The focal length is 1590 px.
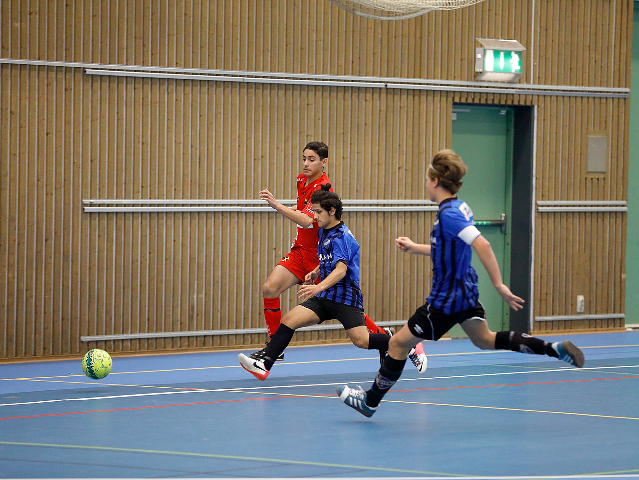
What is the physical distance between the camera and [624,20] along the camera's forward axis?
23737 millimetres

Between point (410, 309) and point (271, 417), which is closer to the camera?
point (271, 417)

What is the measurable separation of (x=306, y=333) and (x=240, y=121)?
306 cm

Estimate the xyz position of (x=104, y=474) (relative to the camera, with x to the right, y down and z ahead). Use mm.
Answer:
(-1166, 1266, 8629)

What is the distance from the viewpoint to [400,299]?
2183 cm

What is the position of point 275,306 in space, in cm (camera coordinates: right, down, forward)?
(-45, 67, 1609)

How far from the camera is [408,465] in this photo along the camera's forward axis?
9.09 m

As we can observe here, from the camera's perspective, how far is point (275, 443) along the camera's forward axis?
10136 mm

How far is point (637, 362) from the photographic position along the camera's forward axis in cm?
1782

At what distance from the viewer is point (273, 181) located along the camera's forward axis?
20.4 meters

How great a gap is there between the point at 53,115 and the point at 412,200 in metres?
5.64

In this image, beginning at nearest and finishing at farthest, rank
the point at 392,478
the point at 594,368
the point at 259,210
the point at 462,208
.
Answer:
the point at 392,478 < the point at 462,208 < the point at 594,368 < the point at 259,210

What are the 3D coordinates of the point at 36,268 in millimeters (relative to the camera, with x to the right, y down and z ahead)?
(-3250, 328, 18301)

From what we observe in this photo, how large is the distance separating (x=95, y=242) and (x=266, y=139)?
110 inches

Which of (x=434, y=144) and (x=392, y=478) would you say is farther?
(x=434, y=144)

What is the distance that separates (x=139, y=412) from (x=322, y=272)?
2.56m

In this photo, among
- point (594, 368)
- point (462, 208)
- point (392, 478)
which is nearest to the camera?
point (392, 478)

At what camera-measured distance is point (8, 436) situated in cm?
1054

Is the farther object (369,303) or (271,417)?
(369,303)

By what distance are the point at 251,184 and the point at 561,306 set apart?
18.8ft

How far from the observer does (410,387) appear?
47.8ft

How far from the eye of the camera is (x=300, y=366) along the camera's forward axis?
57.5 ft

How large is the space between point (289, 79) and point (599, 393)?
7.99 meters
